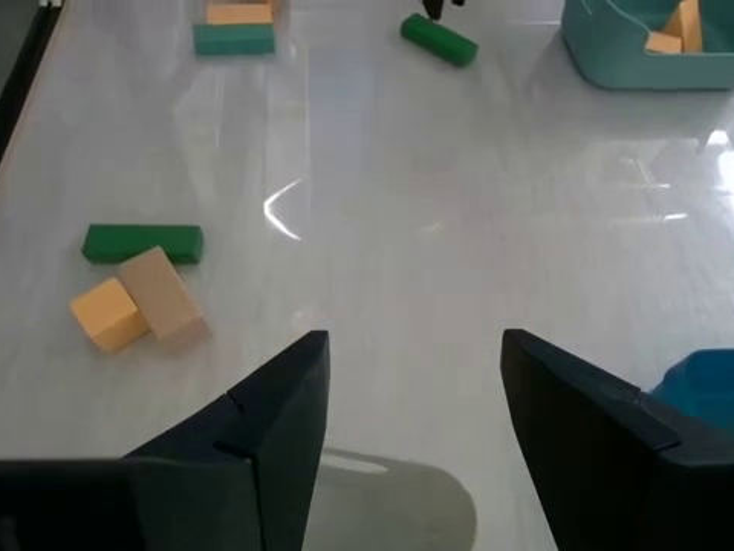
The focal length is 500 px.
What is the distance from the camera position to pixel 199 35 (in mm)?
450

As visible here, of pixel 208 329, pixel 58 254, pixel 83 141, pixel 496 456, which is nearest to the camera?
pixel 496 456

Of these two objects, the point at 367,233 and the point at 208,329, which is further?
the point at 367,233

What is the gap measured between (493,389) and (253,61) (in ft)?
1.172

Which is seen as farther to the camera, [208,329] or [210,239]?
[210,239]

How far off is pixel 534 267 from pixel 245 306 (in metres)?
0.209

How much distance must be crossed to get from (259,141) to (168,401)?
8.57 inches

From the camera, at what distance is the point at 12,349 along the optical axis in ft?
1.027

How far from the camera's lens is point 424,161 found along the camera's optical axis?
41.0 cm

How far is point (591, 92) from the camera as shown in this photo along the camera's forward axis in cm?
46.6

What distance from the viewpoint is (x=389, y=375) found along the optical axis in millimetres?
318

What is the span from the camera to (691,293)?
1.184 ft

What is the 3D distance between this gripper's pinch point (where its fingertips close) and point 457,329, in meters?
0.233

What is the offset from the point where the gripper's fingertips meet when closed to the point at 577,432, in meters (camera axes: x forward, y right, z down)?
(-0.032, 0.019, 0.007)

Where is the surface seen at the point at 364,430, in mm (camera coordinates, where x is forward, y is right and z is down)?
(300, -1, 93)

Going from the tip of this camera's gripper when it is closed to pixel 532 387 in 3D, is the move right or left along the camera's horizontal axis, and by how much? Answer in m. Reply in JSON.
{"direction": "right", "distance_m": 0.017}

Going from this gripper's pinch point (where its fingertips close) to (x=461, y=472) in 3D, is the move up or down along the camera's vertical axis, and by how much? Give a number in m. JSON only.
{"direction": "down", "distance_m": 0.098}

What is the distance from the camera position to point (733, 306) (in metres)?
0.357

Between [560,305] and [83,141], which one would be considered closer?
[560,305]

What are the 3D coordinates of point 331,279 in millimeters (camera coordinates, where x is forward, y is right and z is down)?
(350, -25, 3)

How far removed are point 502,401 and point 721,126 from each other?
0.360 metres

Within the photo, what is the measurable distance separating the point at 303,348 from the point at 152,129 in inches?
15.00

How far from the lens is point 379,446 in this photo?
0.296m

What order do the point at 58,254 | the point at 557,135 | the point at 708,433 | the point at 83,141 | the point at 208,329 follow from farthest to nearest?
the point at 557,135
the point at 83,141
the point at 58,254
the point at 208,329
the point at 708,433

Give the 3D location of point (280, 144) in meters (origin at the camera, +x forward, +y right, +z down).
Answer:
(0.410, -0.071, -0.108)

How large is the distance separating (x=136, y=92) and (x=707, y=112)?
0.526m

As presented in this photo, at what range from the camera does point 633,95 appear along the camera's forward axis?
0.467 metres
